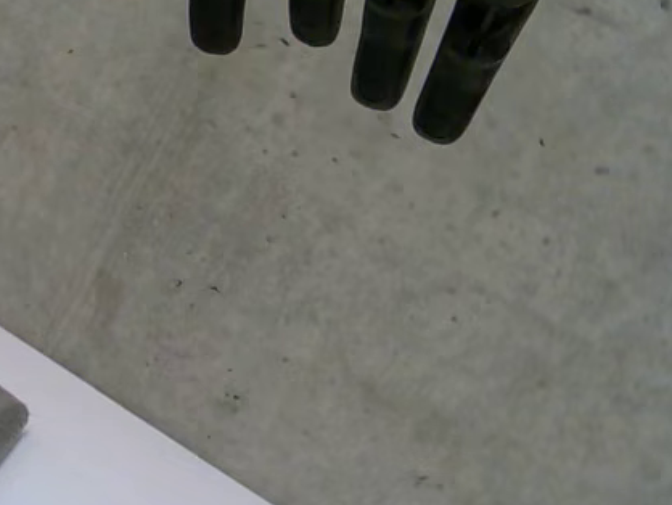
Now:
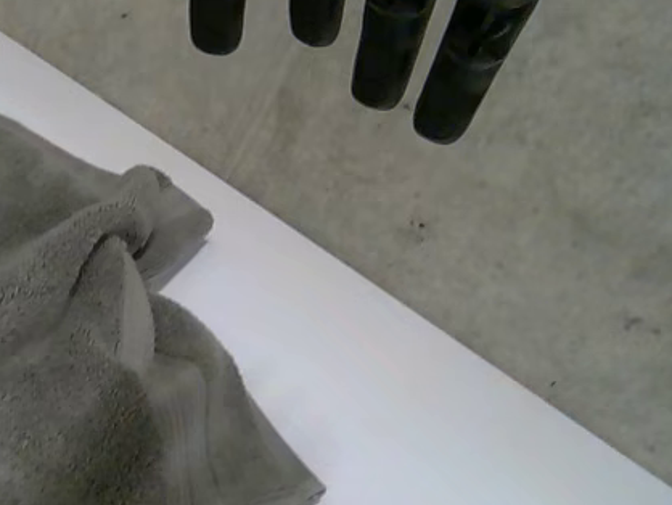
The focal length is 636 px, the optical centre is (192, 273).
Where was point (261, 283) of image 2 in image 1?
[80, 473]
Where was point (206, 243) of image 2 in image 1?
[22, 436]
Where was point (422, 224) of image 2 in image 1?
[236, 396]
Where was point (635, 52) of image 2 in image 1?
[394, 247]
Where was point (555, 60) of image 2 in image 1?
[334, 251]
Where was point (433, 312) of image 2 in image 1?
[252, 480]
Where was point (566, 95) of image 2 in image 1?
[346, 281]
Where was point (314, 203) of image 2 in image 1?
[135, 377]
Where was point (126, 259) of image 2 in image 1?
out of view
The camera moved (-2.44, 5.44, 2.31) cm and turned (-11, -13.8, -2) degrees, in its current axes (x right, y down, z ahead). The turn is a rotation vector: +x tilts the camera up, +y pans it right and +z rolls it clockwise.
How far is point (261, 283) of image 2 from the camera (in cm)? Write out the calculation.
Same point in image 1: (80, 473)
Lens distortion: small
With the camera's turn undone = (80, 473) rotated by (11, 13.8, 2) degrees = (232, 342)
Disparity in y = 342 - 283 = 59 px
Pixels from centre = 342 - 273 = 69 px
Depth = (focal length * move down - pixels from centre * move ahead) / disparity = (636 * 5.44 - 69 * 2.31) / 59 = (3459.84 - 159.39) / 59 = 3300.45 / 59 = 55.9 cm
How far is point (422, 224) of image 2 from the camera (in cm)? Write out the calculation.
Same point in image 1: (236, 396)
Lens distortion: small
With the camera's turn undone = (236, 396) rotated by (11, 13.8, 2) degrees = (391, 279)
Disparity in y = 279 - 224 = 55 px
Pixels from centre = 279 - 273 = 6 px
Depth = (focal length * move down - pixels from centre * move ahead) / disparity = (636 * 5.44 - 6 * 2.31) / 55 = (3459.84 - 13.86) / 55 = 3445.98 / 55 = 62.7 cm
